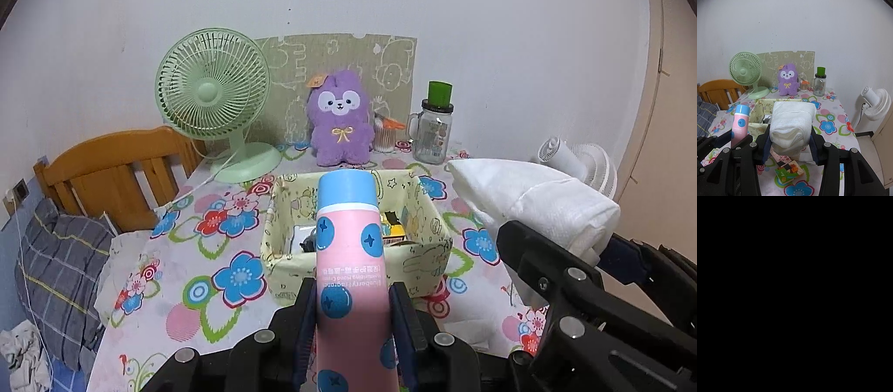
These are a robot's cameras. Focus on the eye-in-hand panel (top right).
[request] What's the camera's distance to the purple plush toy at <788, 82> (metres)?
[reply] 0.589 m
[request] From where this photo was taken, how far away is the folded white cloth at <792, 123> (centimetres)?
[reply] 9.4 cm
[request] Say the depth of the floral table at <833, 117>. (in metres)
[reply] 0.428 m
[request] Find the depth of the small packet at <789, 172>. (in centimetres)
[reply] 19.9 cm
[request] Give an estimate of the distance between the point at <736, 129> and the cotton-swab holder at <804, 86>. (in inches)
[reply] 22.0 in
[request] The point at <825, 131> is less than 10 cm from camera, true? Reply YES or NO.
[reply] NO
